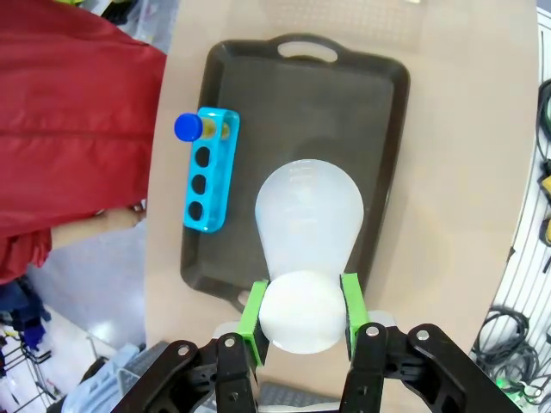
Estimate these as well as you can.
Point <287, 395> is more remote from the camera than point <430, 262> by 6.8 centimetres.
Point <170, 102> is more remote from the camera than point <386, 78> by 8.9 centimetres.
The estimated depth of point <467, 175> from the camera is 38.3 centimetres.
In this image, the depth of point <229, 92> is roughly 44.1 centimetres.
